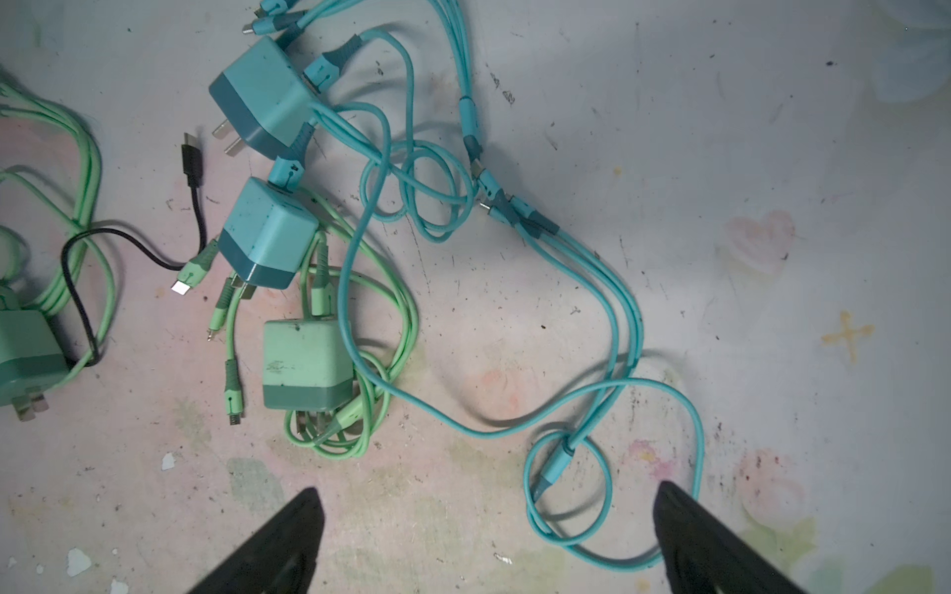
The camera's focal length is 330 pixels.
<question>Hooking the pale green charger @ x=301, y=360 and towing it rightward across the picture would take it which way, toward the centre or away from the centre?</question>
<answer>Toward the centre</answer>
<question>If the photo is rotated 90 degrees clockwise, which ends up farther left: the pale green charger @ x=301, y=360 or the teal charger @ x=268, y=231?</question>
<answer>The pale green charger</answer>
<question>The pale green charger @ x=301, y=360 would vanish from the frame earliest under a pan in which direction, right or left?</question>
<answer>Right</answer>
